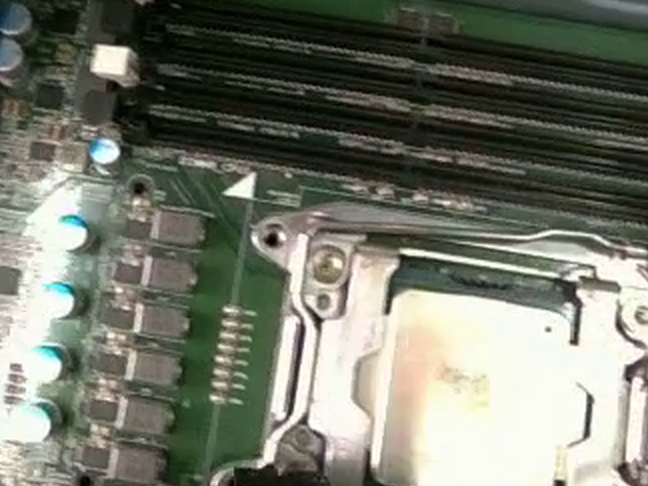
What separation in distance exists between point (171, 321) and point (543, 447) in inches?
3.26

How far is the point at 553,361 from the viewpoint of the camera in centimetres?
17.6

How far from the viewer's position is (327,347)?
0.569ft

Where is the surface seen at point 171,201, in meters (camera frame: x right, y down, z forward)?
(-0.035, -0.010, 0.179)

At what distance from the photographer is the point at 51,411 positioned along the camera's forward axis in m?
0.167

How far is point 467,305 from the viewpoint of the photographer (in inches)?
6.91

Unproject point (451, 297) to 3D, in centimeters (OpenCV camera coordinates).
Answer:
(2.7, 1.1, 17.6)

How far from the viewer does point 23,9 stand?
172 millimetres

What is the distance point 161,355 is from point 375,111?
73 mm

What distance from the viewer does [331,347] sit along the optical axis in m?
0.174

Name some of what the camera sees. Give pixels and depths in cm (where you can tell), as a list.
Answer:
- thin wire lever (495, 241)
- silvery cpu cover (335, 371): 17.3 cm

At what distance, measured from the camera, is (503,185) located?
18.5cm

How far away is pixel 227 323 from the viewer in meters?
0.177

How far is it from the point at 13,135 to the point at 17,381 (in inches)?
2.22

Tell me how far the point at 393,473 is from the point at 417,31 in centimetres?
9.9
